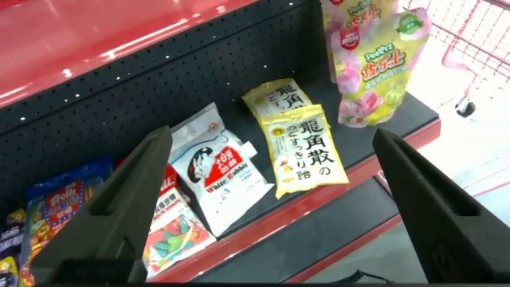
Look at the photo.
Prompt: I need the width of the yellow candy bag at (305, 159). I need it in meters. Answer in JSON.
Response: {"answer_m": 0.12}

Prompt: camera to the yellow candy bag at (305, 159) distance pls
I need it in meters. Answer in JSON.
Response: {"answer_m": 0.50}

